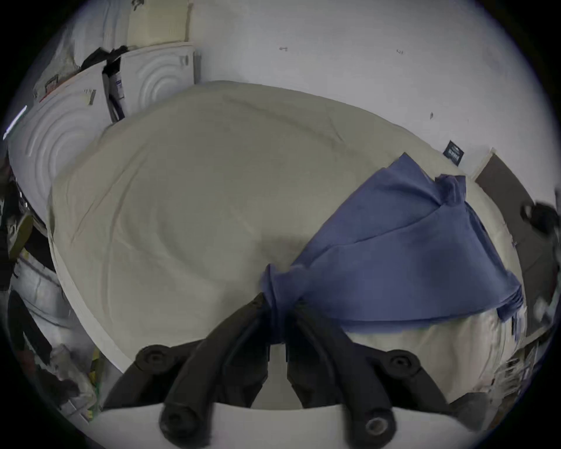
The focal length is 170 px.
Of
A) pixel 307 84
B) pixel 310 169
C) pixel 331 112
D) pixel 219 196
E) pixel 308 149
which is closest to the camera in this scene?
pixel 219 196

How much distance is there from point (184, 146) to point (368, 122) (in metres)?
0.615

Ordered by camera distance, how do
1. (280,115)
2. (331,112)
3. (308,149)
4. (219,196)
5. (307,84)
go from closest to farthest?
(219,196), (308,149), (280,115), (331,112), (307,84)

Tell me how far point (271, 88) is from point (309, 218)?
913mm

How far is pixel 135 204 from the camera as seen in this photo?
0.148m

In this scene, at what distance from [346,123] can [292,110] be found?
161 mm

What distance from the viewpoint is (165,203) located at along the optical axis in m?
0.156

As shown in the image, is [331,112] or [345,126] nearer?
[345,126]

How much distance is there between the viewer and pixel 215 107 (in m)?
0.363

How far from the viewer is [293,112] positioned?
37.2 cm

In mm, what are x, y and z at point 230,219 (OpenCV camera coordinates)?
(-48, -5, 156)

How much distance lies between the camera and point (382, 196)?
20.4 cm

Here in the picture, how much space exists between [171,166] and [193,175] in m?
0.051

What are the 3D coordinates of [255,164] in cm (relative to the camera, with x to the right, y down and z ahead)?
(-3.3, -8.1, 20.9)

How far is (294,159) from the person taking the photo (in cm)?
22.7

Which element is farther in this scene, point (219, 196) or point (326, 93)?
point (326, 93)

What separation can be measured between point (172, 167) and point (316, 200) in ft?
0.656

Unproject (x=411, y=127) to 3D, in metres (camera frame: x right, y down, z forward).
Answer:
(0.813, -0.608, 0.694)

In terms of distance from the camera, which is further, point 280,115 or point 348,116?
point 348,116

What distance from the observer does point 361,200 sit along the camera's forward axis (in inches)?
7.60

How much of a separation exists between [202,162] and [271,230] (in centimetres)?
14.1

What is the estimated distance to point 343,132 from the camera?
0.334 m

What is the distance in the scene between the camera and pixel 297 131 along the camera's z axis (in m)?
0.292
